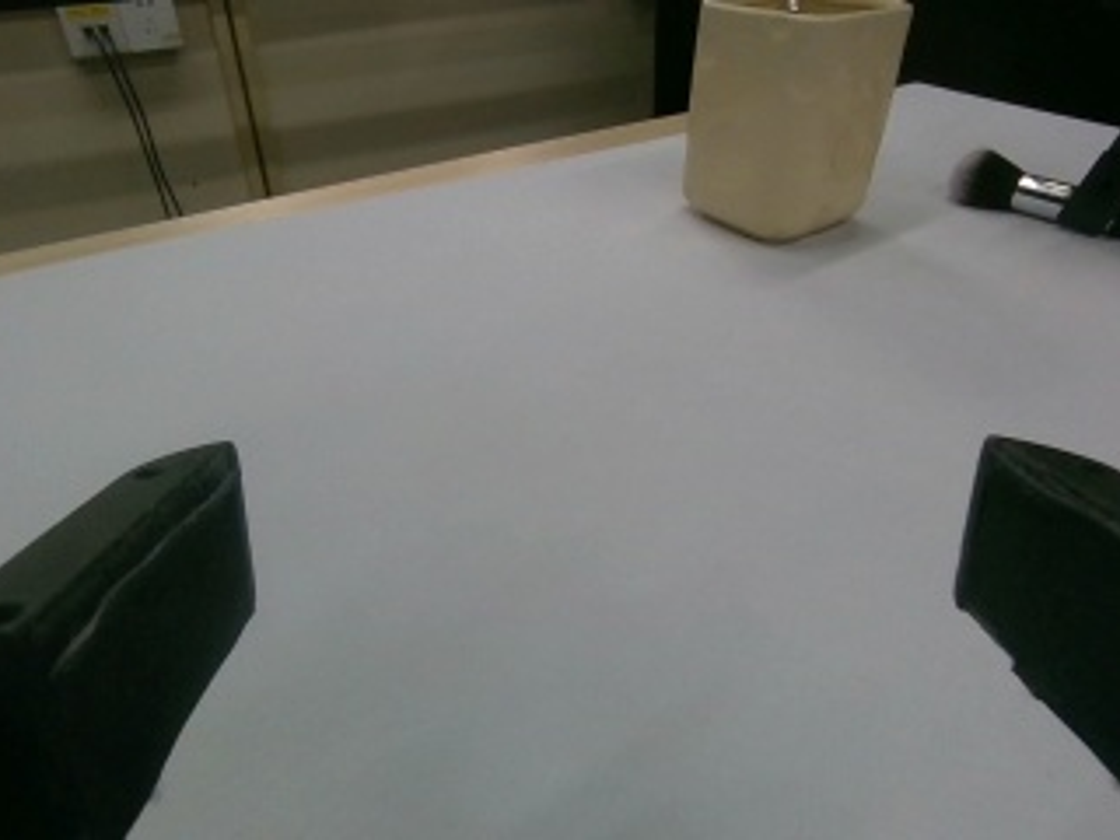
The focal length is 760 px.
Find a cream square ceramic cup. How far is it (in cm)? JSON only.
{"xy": [799, 57], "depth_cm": 33.5}
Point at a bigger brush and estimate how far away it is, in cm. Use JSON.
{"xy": [995, 183], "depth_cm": 42.2}
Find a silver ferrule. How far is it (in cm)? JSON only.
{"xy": [1041, 194], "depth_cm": 41.1}
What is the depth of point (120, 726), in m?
0.066
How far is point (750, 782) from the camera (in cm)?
16.6
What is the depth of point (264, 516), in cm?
23.5
